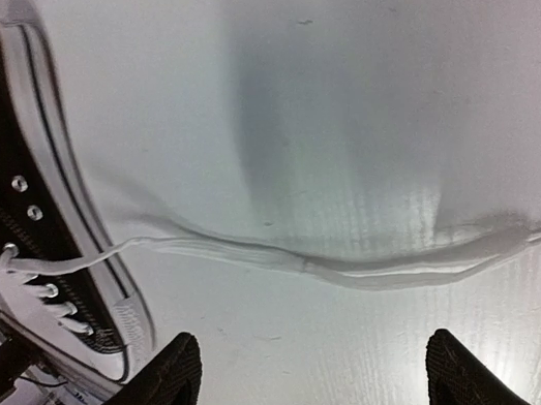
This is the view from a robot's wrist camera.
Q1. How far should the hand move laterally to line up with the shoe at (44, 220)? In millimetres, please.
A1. 144 mm to the left

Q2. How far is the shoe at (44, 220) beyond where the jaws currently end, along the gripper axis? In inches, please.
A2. 2.4 in

